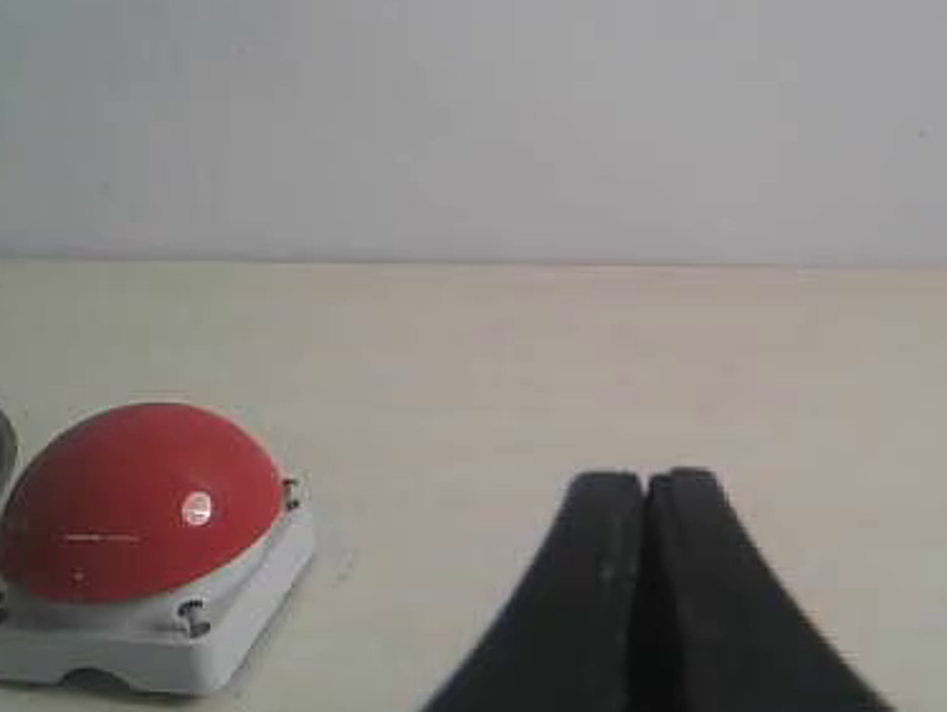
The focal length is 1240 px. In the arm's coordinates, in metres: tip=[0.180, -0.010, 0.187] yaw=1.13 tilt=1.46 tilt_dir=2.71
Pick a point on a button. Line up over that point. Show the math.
Button: at (143, 533)
Spot straight below the gripper: below the picture
Gap right in the picture ≈ -0.159 m
Gap up in the picture ≈ 0.222 m
Picture right, in the arm's axes = (cos(yaw), sin(yaw)) = (cos(1.13), sin(1.13)) = (0.427, 0.904)
Picture up, in the arm's axes = (-sin(yaw), cos(yaw)) = (-0.904, 0.427)
Move = gap right * picture right + gap up * picture up = -0.159 * (0.427, 0.904) + 0.222 * (-0.904, 0.427) = (-0.269, -0.049) m
Goal = tip + move = (0.180, -0.010) + (-0.269, -0.049) = (-0.089, -0.059) m
Length of the move = sqrt((-0.269)^2 + (-0.049)^2) = 0.273 m
Lined up to begin with (within 0.02 m)? 0.273 >= 0.02, so no
